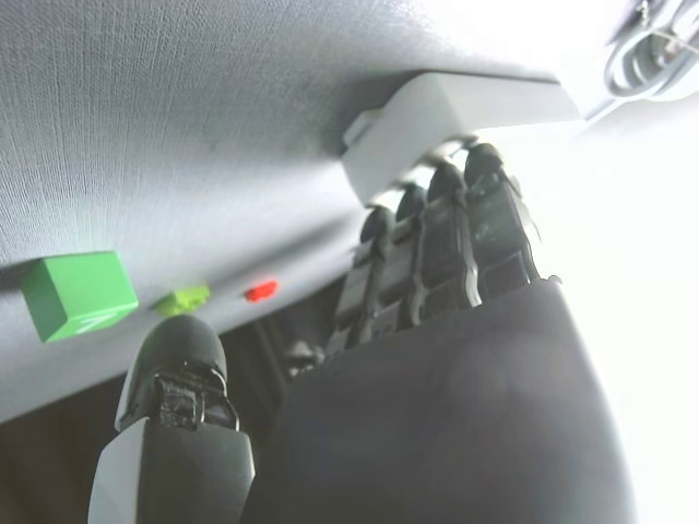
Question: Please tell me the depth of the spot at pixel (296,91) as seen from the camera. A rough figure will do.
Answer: 126mm, roughly.

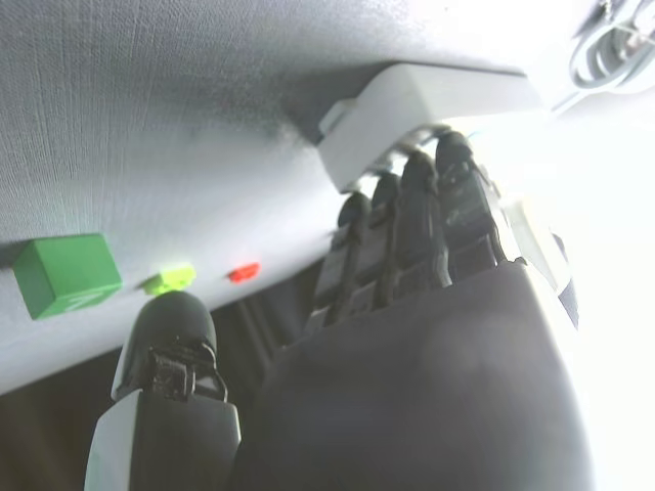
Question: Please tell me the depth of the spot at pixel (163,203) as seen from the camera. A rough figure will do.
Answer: 174mm, roughly.

